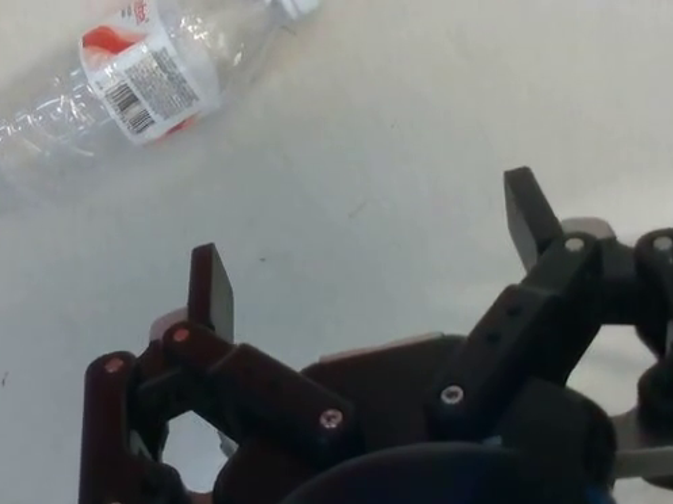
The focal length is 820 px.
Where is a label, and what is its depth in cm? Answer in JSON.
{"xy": [137, 73], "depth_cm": 41.8}
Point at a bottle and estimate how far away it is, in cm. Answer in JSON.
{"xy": [164, 61], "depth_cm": 41.4}
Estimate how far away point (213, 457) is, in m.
0.711
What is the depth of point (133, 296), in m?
0.592
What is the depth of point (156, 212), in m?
0.545
